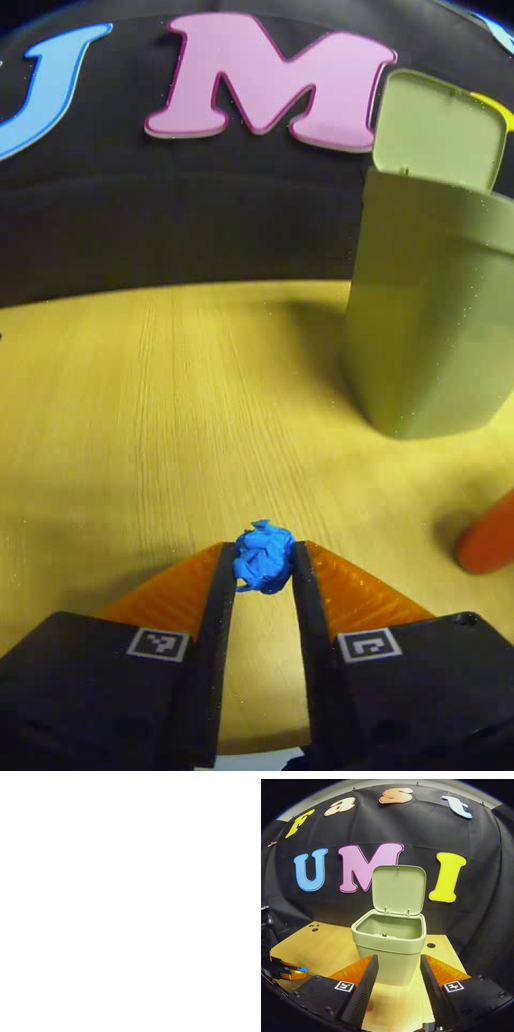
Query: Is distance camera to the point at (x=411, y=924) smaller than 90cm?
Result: Yes.
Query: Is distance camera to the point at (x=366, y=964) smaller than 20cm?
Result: Yes.
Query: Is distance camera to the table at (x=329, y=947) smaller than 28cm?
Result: No.
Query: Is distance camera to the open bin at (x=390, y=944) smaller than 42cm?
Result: Yes.
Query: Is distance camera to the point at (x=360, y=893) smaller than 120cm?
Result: Yes.
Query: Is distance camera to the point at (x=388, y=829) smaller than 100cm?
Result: Yes.
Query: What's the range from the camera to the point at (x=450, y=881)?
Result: Around 49.2cm.
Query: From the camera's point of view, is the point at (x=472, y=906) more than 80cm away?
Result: No.
